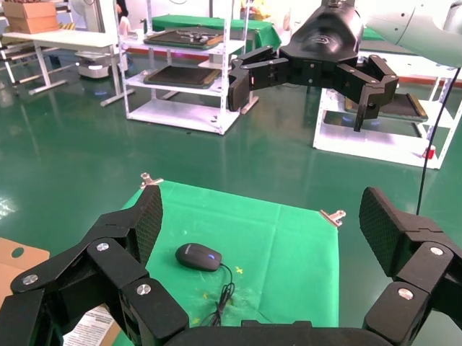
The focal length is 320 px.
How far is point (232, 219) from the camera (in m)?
0.830
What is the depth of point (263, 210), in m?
0.872
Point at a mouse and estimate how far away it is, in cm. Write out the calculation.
Location: (197, 257)
Opposite edges: (177, 250), (219, 264)
Span in the image = sqrt((219 - 177)^2 + (264 - 250)^2) = 44 px
Physical span: about 10.0 cm
Depth = focal length * physical span / span in the image = 320 * 10.0 / 44 = 72.7 cm
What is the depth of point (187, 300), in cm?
62.2
